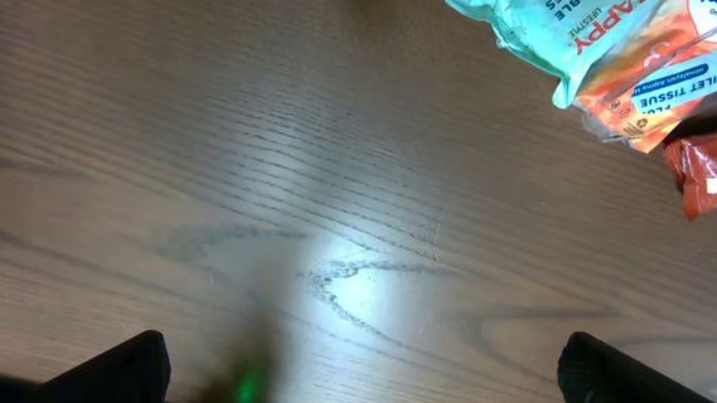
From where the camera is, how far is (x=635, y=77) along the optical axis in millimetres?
186

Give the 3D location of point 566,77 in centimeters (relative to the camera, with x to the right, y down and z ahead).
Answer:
(9.2, -5.5, 18.1)

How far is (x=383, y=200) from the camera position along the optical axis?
0.826ft

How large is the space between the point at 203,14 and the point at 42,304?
0.800ft

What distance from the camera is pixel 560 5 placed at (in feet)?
0.560

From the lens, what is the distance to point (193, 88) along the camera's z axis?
0.228 m

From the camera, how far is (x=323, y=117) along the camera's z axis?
0.232m

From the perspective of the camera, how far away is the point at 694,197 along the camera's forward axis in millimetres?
219

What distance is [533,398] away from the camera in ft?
1.051

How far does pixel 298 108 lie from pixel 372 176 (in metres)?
0.058

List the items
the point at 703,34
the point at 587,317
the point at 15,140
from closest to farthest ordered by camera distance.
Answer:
the point at 703,34 < the point at 15,140 < the point at 587,317

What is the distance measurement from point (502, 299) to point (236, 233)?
0.607 ft

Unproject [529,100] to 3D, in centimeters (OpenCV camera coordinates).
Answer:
(9.4, -5.6, 22.3)

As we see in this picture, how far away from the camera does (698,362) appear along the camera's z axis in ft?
0.975

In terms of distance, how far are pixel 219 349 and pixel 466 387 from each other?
194 mm

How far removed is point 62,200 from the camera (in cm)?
26.0

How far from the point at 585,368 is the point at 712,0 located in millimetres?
178

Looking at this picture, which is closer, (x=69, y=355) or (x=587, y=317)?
(x=587, y=317)

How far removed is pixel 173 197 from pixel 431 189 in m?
0.160

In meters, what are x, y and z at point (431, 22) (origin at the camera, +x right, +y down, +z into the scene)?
(0.037, -0.091, 0.209)

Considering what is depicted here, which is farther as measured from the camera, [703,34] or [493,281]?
[493,281]

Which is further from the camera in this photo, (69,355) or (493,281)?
(69,355)

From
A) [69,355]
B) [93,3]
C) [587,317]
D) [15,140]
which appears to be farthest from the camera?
[69,355]
